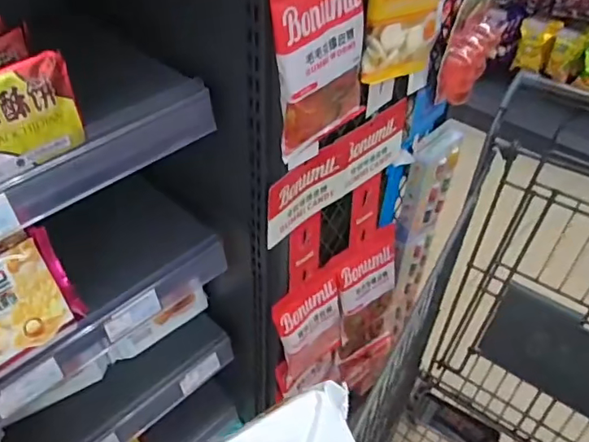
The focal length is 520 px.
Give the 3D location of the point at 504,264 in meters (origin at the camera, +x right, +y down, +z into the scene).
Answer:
(0.340, 0.072, 0.895)

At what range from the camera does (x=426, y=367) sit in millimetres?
1022

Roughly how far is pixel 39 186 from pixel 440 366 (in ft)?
2.65

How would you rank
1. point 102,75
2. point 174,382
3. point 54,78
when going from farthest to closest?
1. point 174,382
2. point 102,75
3. point 54,78

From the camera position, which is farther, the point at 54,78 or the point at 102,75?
the point at 102,75

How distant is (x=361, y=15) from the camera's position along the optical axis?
52.3 centimetres

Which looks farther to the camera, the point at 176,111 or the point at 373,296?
the point at 373,296

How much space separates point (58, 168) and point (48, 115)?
0.05 metres

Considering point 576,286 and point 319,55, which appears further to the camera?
point 576,286

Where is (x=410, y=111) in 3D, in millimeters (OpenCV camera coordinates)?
(158, -152, 745)

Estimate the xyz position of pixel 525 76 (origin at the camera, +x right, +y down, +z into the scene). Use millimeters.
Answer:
(359, -227, 859)

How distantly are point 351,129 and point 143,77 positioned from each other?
0.865 ft

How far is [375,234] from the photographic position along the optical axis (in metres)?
0.84

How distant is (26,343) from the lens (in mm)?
525

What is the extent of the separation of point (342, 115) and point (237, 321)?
0.43 metres

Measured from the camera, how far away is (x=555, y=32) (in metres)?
2.01

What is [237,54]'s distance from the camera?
0.52m

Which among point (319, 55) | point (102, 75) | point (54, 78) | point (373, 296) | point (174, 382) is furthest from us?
point (373, 296)

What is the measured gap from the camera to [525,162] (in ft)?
2.73

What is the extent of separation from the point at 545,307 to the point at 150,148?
2.239 feet

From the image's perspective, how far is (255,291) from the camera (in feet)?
2.50

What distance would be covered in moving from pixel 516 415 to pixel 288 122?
73.6 centimetres

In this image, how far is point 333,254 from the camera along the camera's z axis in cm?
79.8
